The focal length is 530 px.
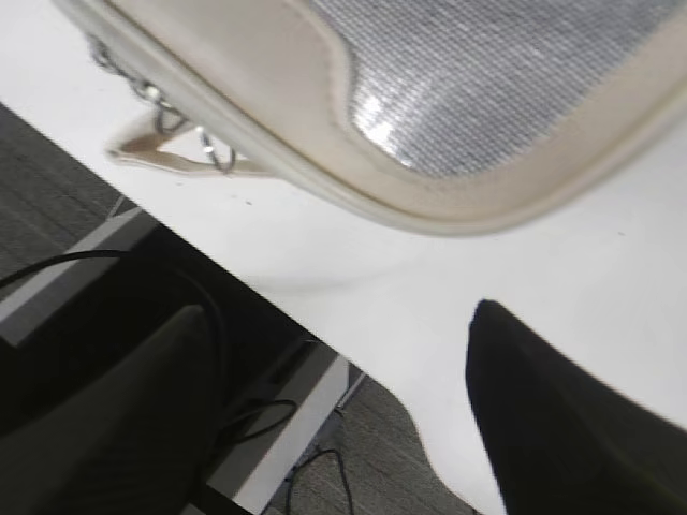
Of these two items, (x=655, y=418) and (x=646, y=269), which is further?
(x=646, y=269)

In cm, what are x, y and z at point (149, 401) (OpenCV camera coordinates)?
(-3.2, 2.7, 8.6)

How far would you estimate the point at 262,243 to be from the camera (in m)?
0.27

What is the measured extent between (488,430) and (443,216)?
1.76 inches

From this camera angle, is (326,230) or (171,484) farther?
(326,230)

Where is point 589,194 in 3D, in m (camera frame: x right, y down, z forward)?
(0.111, -0.020, 0.241)

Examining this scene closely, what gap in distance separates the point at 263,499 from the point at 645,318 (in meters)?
0.55

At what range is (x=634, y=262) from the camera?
0.24 m

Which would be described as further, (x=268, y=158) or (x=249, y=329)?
(x=249, y=329)

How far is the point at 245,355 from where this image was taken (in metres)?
0.61

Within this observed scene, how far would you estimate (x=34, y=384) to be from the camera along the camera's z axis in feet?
1.45

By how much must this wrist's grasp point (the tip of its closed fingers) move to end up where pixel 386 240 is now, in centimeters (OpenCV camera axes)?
(2.1, -2.4, 13.7)

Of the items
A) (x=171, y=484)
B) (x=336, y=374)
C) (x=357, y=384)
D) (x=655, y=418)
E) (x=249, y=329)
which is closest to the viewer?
(x=655, y=418)

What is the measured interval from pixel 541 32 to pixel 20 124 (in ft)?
3.89

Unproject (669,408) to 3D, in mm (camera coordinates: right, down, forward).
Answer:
(154, 81, 254)

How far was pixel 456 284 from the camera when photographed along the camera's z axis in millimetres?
257

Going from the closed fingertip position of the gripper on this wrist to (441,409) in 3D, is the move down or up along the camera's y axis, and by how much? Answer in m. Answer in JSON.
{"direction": "down", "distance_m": 0.062}

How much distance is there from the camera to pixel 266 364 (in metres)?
0.63

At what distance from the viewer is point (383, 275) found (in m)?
0.26

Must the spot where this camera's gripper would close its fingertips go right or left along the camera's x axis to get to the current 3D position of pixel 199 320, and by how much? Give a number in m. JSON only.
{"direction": "left", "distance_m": 0.029}

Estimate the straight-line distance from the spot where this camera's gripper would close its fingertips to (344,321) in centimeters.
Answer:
14.8

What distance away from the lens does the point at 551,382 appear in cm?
8.5

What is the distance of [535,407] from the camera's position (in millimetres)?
86

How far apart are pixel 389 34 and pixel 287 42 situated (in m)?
0.02

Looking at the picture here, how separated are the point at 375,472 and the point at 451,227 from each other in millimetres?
1177

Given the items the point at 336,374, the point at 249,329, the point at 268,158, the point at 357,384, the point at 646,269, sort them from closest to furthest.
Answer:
1. the point at 268,158
2. the point at 646,269
3. the point at 249,329
4. the point at 336,374
5. the point at 357,384

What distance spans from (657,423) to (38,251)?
1.23 m
